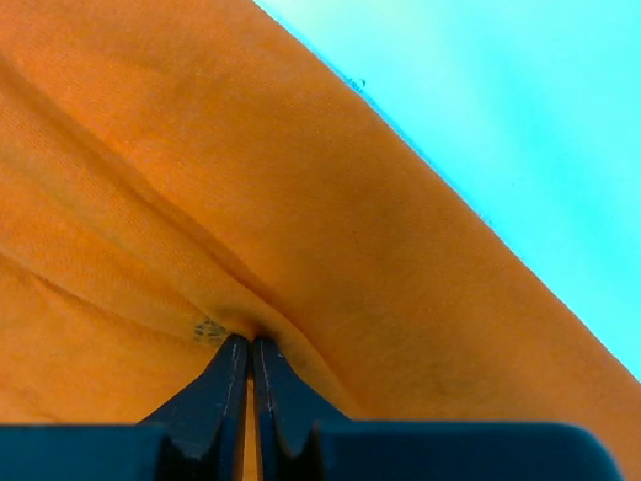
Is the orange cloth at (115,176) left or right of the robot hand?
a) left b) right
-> a
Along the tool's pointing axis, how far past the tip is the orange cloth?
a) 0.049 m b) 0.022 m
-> b
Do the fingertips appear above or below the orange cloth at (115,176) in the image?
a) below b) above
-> a
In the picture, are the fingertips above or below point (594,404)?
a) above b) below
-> a
